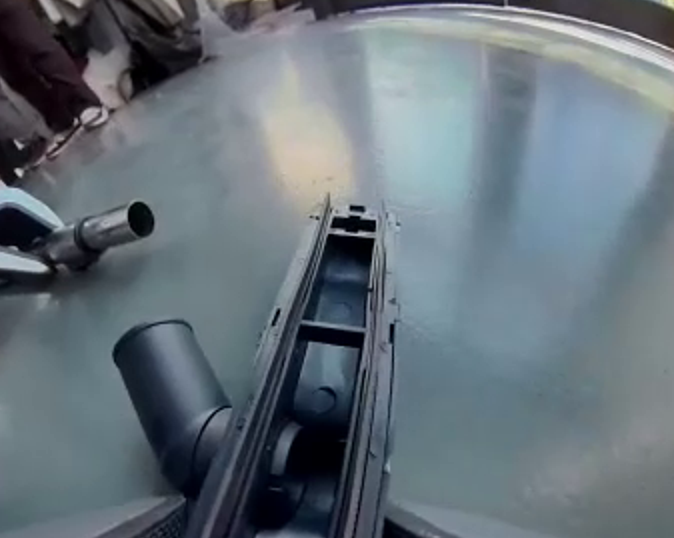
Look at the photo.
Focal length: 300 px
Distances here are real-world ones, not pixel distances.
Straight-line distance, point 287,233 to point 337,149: 12.4 centimeters.
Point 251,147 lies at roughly 35.1 centimeters from the camera.
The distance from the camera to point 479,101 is 33.5 centimeters.
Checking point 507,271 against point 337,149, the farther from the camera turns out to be point 337,149.
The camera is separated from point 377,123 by 32.5 centimeters.
